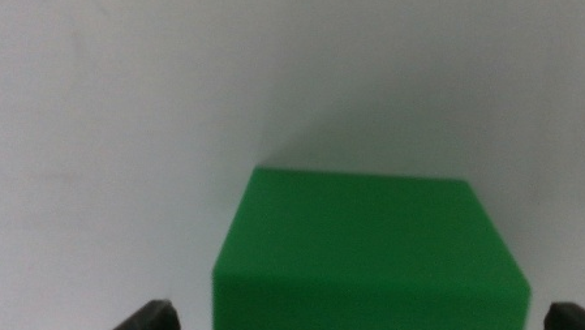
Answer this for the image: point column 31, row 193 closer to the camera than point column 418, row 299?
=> nope
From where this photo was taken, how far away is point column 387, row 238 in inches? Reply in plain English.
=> The camera is 4.2in from point column 387, row 238.
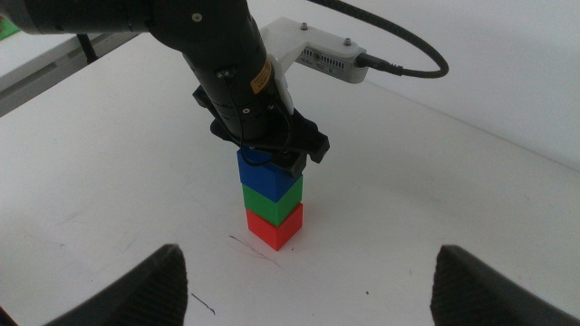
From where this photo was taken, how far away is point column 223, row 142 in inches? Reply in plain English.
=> The camera is 24.9in from point column 223, row 142.
